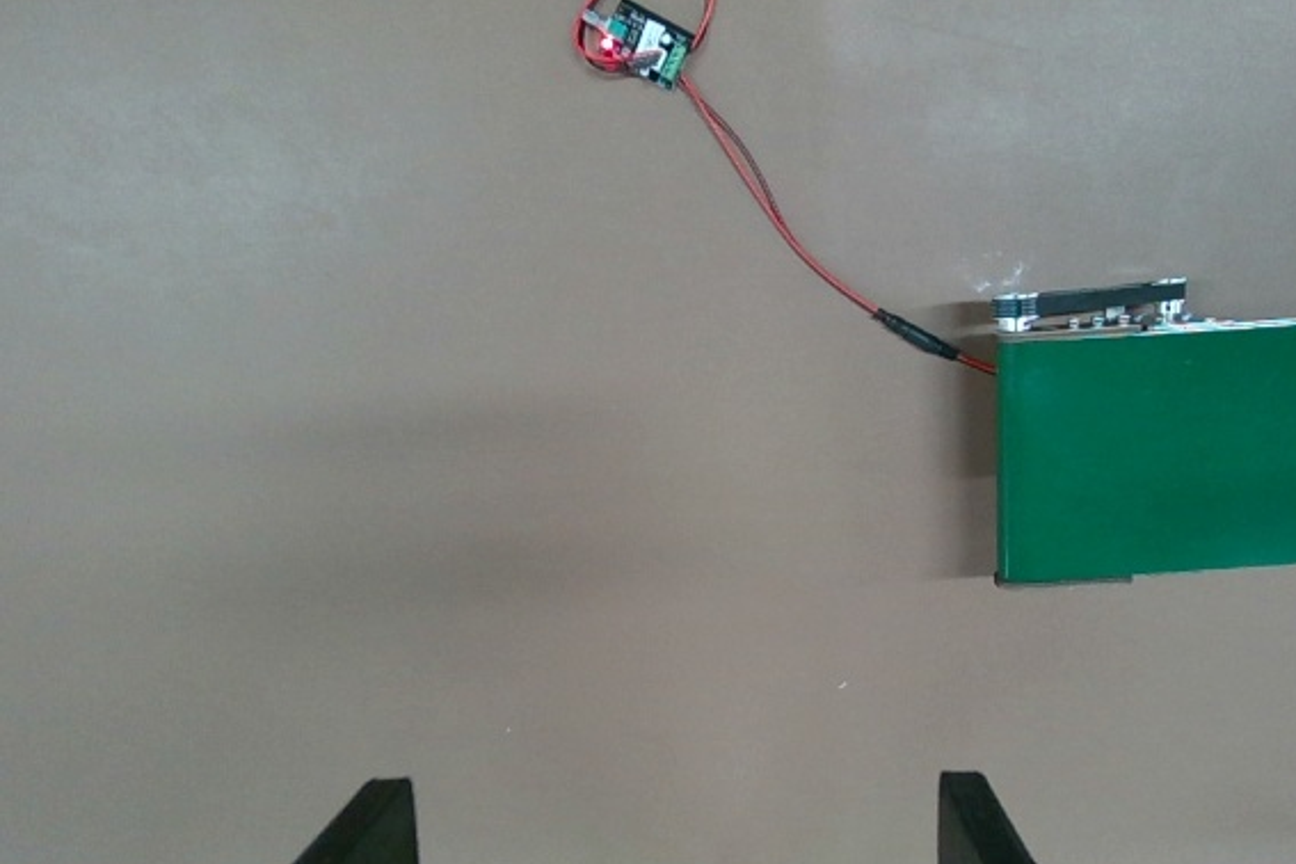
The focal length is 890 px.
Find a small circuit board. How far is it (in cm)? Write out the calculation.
Pixel: (657, 44)
Edges: (608, 23), (682, 63)
Size in the image = √((682 - 608)² + (63 - 23)²) = 84 px
Actual size ≈ 5.0 cm
Distance = focal length × actual size / size in the image = 890 × 5.0 / 84 = 53.0 cm
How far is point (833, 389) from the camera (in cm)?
58.7
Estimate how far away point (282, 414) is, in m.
0.599
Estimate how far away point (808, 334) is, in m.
0.578
